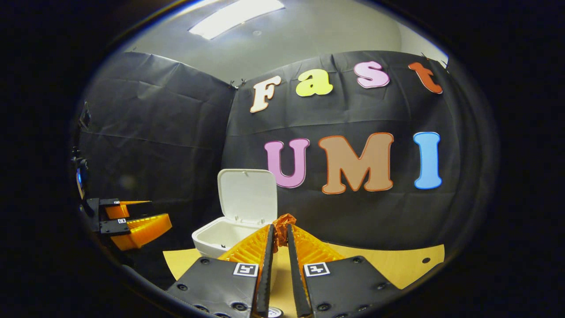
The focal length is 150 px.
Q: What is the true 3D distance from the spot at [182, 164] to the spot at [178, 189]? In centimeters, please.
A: Approximately 21.6 cm.
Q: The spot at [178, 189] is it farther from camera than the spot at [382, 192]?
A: Yes.
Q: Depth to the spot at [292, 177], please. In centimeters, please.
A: Roughly 78.8 cm.
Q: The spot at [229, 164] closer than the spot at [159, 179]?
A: No.
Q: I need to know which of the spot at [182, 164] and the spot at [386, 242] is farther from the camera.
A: I think the spot at [182, 164].
